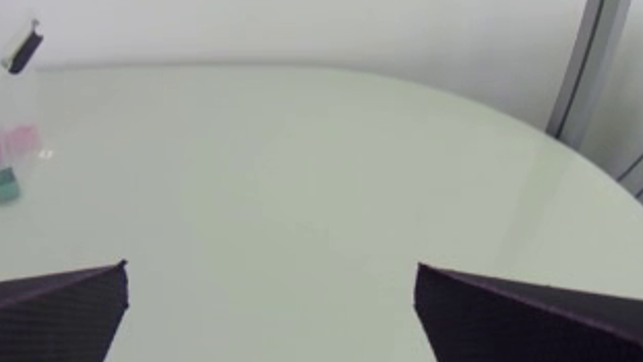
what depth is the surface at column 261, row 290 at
41.2cm
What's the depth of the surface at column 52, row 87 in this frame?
66.9cm
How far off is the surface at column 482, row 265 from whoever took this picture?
46.7cm
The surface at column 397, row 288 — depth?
43.3cm
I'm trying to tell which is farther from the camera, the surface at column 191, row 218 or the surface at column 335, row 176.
The surface at column 335, row 176
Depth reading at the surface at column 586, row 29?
62.5cm
